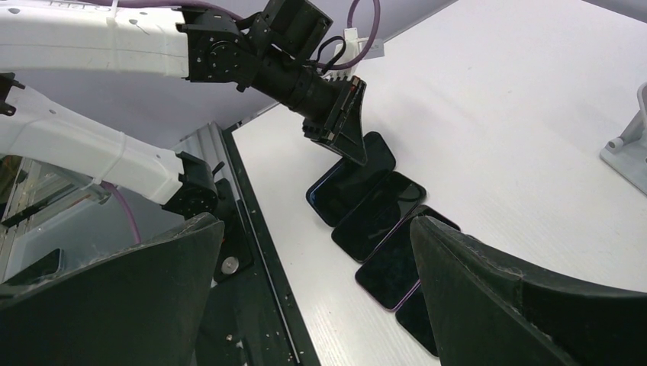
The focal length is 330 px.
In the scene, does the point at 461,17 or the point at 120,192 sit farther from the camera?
the point at 120,192

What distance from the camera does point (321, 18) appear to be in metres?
0.36

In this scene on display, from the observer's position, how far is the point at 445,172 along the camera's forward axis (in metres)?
0.49

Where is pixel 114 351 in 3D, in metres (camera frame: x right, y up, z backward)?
(-0.047, -0.038, -0.074)

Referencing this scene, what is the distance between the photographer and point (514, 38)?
0.60 metres

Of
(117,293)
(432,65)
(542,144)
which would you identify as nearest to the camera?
(117,293)

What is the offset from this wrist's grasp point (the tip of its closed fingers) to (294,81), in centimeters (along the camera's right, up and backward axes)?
(-2.9, 13.8, -24.6)

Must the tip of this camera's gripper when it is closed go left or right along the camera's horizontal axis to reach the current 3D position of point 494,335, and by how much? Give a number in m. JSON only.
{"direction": "right", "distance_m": 0.045}

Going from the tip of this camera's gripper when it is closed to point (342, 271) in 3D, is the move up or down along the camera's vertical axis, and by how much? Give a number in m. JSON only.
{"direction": "down", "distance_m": 0.108}

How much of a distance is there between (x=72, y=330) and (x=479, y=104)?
1.947 ft

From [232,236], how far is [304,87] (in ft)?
0.93

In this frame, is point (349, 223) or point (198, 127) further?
point (198, 127)

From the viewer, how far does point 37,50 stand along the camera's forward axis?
0.29 m

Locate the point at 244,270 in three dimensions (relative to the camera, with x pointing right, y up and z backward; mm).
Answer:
(-119, -138, -512)

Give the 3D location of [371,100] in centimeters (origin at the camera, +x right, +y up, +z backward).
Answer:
(9.8, 15.6, -63.3)

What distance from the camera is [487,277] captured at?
0.272ft

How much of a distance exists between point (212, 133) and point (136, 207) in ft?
0.73

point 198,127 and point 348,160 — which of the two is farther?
point 198,127

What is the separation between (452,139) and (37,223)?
3.053 feet

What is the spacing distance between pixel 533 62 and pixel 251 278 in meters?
0.59

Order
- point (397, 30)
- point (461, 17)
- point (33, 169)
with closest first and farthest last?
point (461, 17) < point (397, 30) < point (33, 169)

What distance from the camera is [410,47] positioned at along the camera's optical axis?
0.68m

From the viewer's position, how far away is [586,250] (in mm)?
378

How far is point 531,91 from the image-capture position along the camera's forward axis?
1.720ft

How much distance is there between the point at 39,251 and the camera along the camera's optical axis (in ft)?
2.32

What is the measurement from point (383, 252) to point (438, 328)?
338 mm

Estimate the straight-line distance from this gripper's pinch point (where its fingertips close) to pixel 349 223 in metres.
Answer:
0.35
